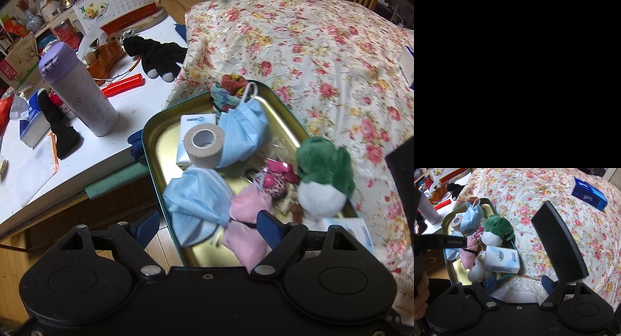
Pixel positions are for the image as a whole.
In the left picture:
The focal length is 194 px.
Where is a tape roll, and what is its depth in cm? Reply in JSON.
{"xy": [205, 147], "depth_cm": 20.0}
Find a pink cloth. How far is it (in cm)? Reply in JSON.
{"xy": [246, 210], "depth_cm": 18.1}
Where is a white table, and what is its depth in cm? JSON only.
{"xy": [77, 144], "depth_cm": 31.2}
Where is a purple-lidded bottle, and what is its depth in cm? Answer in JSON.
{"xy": [80, 90], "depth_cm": 21.6}
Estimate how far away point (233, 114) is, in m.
0.215
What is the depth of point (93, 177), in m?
0.316
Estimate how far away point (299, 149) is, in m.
0.181
